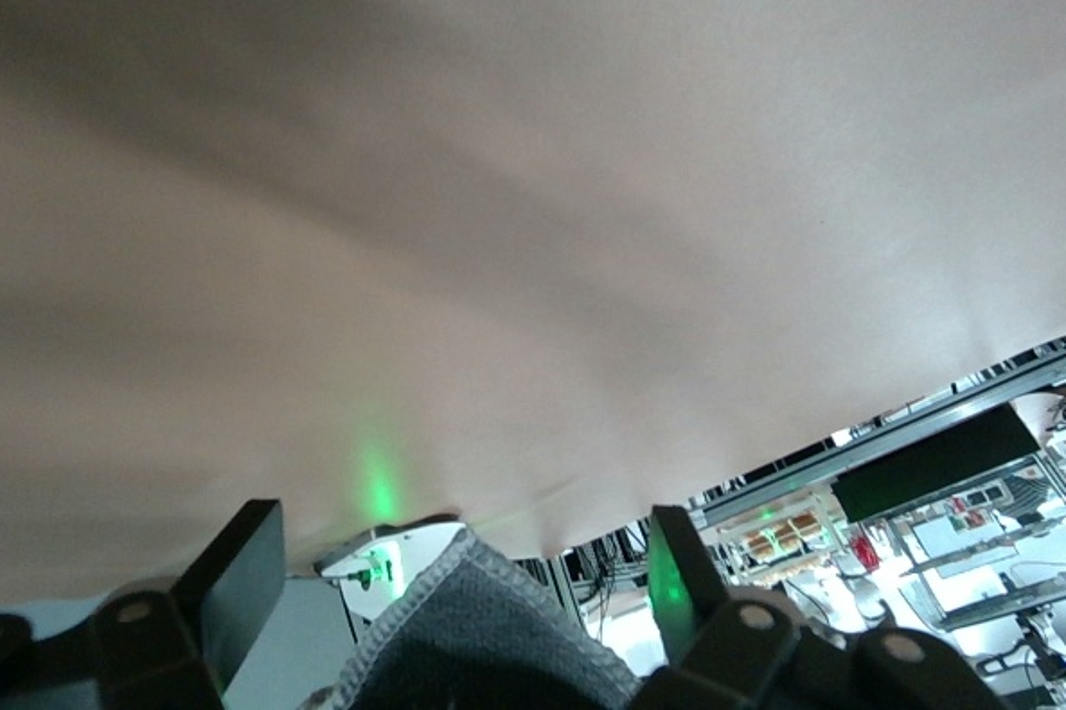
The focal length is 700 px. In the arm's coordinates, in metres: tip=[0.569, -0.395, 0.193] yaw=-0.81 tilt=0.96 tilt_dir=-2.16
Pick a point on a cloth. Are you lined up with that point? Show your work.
Cloth: pixel (475, 637)
Spot straight below the gripper: (467, 549)
Gap right in the picture: about -0.003 m
Gap up in the picture: about -0.006 m
Picture right, in the arm's axes = (cos(yaw), sin(yaw)) = (cos(-0.81), sin(-0.81)) = (0.689, -0.724)
Picture up, in the arm's axes = (-sin(yaw), cos(yaw)) = (0.724, 0.689)
Move = gap right * picture right + gap up * picture up = -0.003 * (0.689, -0.724) + (-0.006) * (0.724, 0.689) = (-0.006, -0.002) m
Target = tip + move = (0.569, -0.395) + (-0.006, -0.002) = (0.563, -0.397) m
Distance to move = sqrt((-0.006)^2 + (-0.002)^2) = 0.006 m
Lined up (within 0.02 m)? 0.006 < 0.02, so yes
